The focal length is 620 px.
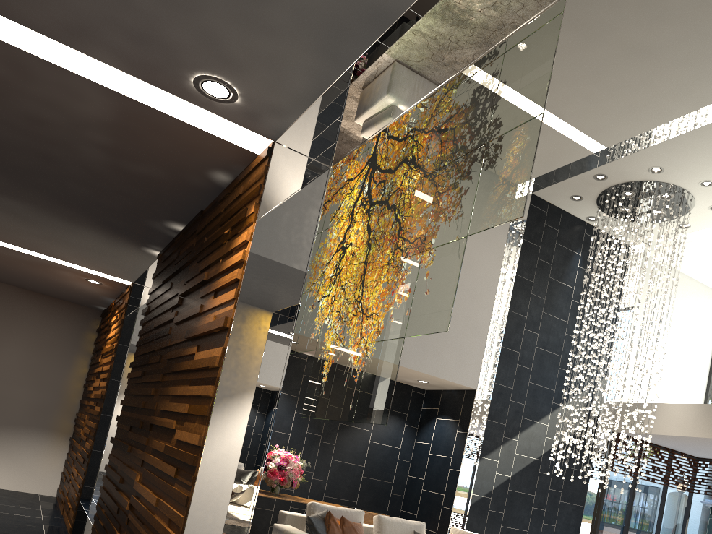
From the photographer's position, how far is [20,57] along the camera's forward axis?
299 cm

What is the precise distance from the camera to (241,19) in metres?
2.41

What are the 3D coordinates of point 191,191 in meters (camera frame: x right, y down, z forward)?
(-1.01, -0.44, 4.04)

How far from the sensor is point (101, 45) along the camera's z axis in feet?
9.05

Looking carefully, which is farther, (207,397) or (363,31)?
(207,397)

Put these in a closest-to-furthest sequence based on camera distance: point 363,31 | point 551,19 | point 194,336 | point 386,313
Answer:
point 363,31, point 194,336, point 551,19, point 386,313

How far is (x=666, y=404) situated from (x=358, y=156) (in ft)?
22.3

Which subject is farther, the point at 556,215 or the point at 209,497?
the point at 556,215

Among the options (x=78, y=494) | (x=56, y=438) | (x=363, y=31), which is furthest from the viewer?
(x=56, y=438)

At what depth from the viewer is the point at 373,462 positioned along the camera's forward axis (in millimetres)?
9336

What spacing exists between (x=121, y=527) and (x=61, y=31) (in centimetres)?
284

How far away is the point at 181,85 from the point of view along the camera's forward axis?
290 cm

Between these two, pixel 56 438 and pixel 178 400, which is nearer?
pixel 178 400

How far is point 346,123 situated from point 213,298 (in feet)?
3.67

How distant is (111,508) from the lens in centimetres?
434

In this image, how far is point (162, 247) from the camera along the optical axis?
17.6 ft

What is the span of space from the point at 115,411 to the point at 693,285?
10127mm

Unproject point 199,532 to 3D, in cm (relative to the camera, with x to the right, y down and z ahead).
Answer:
(-72, 119, 265)

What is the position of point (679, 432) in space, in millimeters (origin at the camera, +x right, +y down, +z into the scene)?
(4851, 2430, 9035)

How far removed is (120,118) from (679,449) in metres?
10.5

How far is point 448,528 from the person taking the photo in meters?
8.29

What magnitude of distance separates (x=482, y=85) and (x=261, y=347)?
2243 mm

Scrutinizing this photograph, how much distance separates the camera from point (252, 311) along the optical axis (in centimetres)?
297
